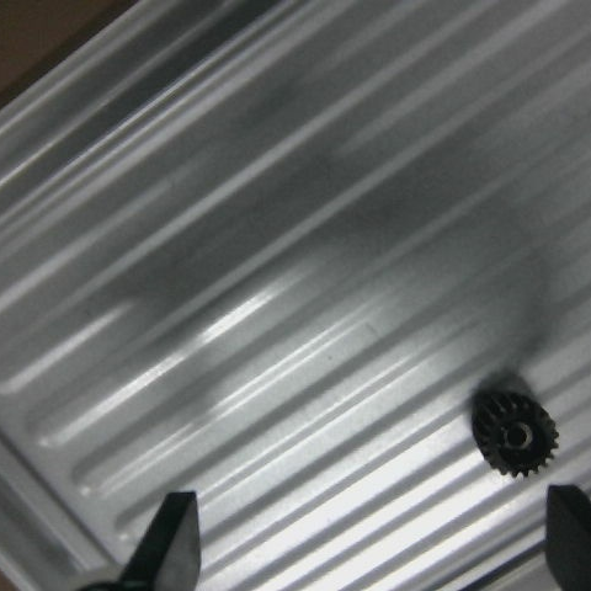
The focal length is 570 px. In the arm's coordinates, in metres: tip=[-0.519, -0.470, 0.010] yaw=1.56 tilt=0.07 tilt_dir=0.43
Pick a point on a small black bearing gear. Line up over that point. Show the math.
Small black bearing gear: at (516, 436)
Going straight down, the gripper lands at: (366, 489)
Error right in the picture ~ 0.040 m
Error up in the picture ~ 0.019 m
Picture right, in the arm's axes = (cos(yaw), sin(yaw)) = (cos(1.56), sin(1.56)) = (0.011, 1.000)
Picture up, in the arm's axes = (-sin(yaw), cos(yaw)) = (-1.000, 0.011)
Move = error right * picture right + error up * picture up = 0.040 * (0.011, 1.000) + 0.019 * (-1.000, 0.011) = (-0.019, 0.040) m
New position = tip + move = (-0.519, -0.470) + (-0.019, 0.040) = (-0.538, -0.430) m
Length of the move = sqrt((-0.019)**2 + 0.040**2) = 0.044 m
Already lined up (within 0.02 m)? 0.044 >= 0.02, so no
